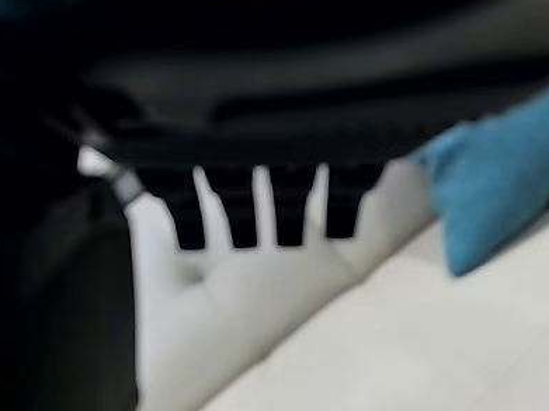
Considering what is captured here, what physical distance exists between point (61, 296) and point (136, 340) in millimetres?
29

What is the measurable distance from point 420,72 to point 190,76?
0.032 metres

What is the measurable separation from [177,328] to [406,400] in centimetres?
37.5

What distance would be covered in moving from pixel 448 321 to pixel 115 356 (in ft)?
1.263

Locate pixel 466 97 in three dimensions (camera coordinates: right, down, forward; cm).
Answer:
(2.9, -1.6, 6.6)

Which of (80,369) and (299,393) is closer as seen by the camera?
(80,369)

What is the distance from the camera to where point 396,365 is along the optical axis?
40.7 cm

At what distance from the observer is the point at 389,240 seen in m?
0.578

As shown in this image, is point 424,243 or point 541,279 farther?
point 424,243

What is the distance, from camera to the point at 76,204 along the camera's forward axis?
6.7 cm

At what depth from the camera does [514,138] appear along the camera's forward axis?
0.378 metres

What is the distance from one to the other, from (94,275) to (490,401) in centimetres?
33.1

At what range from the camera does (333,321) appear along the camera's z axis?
0.564m

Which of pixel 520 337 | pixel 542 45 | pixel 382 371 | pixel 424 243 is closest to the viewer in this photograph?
pixel 542 45

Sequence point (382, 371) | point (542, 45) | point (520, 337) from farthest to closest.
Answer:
point (382, 371) → point (520, 337) → point (542, 45)

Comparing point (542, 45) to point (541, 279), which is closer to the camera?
point (542, 45)

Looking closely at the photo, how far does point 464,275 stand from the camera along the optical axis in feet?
1.416

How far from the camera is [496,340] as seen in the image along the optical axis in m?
0.342

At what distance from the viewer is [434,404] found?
0.337 m

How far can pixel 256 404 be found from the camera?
0.541 m

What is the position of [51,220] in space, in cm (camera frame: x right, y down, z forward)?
(-3.3, 0.2, 6.3)

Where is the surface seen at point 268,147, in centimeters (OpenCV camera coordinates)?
(-0.1, -1.0, 7.7)
